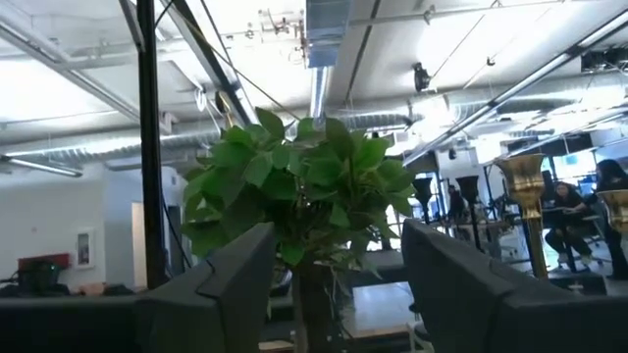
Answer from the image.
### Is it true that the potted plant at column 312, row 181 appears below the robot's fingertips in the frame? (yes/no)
No.

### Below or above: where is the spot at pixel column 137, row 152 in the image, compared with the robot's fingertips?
Above.

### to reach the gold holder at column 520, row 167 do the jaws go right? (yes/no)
Yes.

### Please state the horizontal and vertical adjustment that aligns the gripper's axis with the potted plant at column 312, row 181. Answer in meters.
Left 0.010 m and down 0.043 m.

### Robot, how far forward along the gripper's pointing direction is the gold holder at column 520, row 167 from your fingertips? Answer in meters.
0.125 m.

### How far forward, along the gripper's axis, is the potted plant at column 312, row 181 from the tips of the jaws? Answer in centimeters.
15.8 cm.

